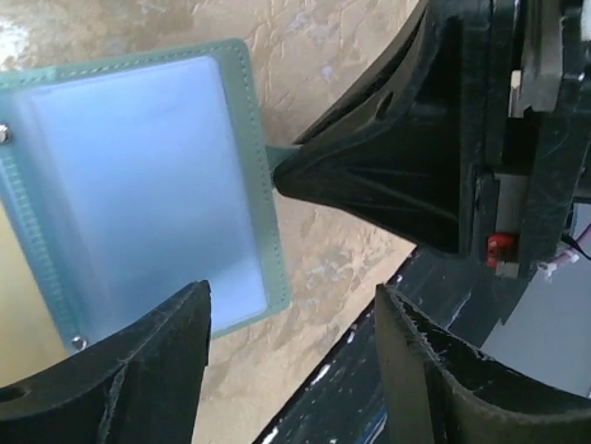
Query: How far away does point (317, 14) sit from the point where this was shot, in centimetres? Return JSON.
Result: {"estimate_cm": 22.0}
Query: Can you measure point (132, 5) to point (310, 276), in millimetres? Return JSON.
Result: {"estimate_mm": 139}
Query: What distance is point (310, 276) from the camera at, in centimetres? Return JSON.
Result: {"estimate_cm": 24.2}
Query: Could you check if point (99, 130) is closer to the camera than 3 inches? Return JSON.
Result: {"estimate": false}
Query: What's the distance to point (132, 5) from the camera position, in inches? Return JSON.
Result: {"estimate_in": 6.6}
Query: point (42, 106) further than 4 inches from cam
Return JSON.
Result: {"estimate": true}
